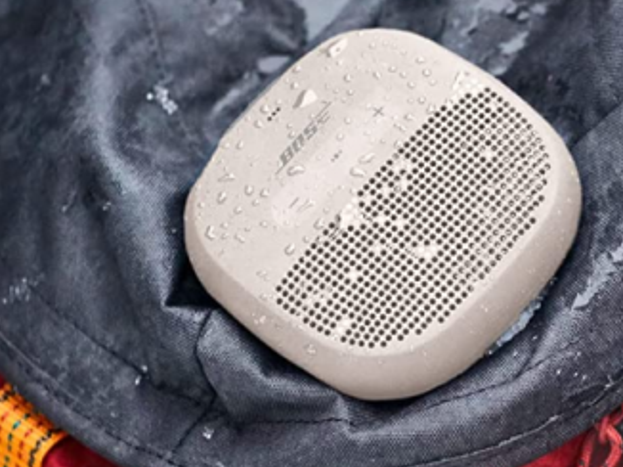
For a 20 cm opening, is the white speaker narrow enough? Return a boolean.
true

